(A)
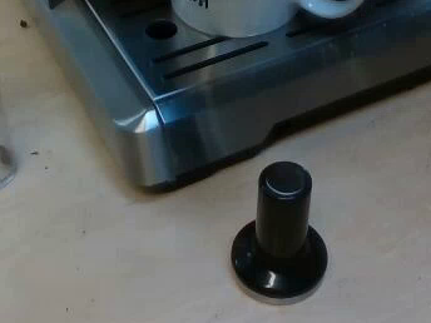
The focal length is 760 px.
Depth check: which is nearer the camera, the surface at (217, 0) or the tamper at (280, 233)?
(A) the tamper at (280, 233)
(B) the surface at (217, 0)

(A)

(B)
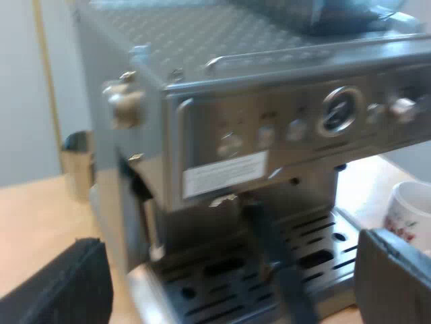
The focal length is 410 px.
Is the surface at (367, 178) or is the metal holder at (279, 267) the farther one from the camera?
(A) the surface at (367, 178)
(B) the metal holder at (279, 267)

(A)

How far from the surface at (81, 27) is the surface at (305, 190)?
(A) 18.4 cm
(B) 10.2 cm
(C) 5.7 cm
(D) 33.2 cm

(D)

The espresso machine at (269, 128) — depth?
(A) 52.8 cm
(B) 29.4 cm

(B)

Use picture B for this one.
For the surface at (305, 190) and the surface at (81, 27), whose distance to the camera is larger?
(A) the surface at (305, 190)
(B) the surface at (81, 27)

(A)

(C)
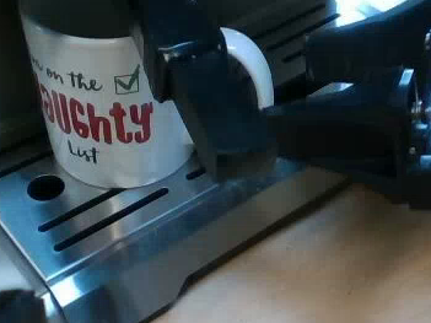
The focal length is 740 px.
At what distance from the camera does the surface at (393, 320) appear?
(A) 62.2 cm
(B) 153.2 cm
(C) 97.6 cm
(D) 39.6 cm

(D)

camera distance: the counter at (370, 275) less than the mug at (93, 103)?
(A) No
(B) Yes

(A)

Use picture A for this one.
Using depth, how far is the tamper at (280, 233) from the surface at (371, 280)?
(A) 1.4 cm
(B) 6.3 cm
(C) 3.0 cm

(B)

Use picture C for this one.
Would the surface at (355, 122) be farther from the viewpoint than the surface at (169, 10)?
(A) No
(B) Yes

(B)

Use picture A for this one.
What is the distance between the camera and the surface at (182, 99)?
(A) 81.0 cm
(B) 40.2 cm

(B)

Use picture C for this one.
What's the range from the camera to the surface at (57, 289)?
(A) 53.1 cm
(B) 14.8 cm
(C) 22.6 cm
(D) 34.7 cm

(D)

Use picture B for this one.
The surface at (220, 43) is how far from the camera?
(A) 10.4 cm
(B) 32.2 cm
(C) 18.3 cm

(B)

